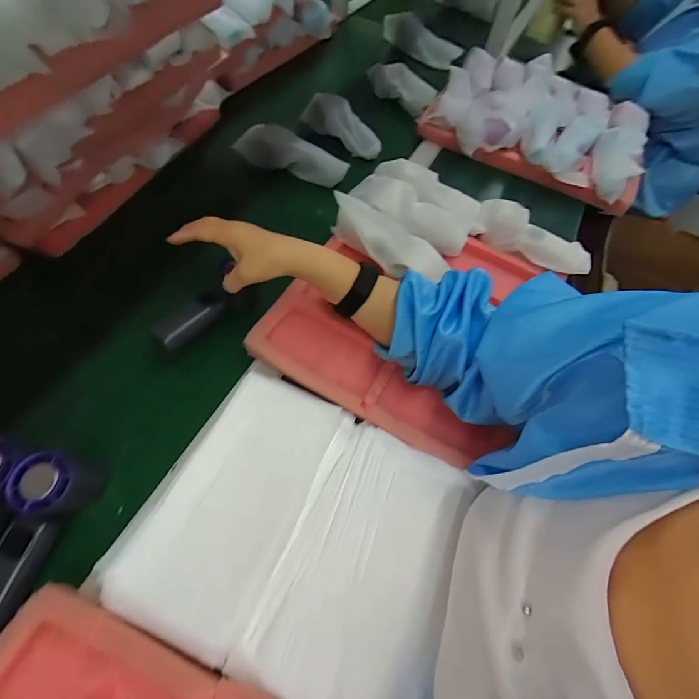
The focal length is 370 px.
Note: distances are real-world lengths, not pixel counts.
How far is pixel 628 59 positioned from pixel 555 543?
148.1 centimetres

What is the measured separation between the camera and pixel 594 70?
3.641 ft

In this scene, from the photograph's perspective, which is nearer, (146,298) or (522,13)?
(146,298)

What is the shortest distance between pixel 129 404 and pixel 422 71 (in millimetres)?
1070

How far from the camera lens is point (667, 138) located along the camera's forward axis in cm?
99.4

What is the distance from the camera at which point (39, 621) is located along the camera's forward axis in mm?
302

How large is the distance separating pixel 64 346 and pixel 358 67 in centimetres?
86.9

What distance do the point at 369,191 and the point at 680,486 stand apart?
0.502m

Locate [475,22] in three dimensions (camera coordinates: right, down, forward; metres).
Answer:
(0.412, -1.068, 1.211)

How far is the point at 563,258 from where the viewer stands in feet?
1.782

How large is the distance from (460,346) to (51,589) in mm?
422

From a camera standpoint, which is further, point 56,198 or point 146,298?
point 146,298

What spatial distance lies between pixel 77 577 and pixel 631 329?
18.88 inches

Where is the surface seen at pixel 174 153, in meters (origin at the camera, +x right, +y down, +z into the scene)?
(-0.293, -0.329, 0.621)

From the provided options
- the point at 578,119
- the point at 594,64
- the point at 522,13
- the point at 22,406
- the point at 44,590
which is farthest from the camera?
the point at 522,13

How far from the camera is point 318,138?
0.761 m

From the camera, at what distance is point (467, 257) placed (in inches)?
22.72

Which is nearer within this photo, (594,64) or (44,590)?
(44,590)

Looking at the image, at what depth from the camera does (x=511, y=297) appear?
14.29 inches

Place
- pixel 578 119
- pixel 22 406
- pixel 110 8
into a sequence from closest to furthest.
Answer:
pixel 110 8
pixel 22 406
pixel 578 119

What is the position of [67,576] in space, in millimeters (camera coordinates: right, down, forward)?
(-251, 202, 330)

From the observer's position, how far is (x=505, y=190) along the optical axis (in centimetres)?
75.7

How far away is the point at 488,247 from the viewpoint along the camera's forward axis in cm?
57.1
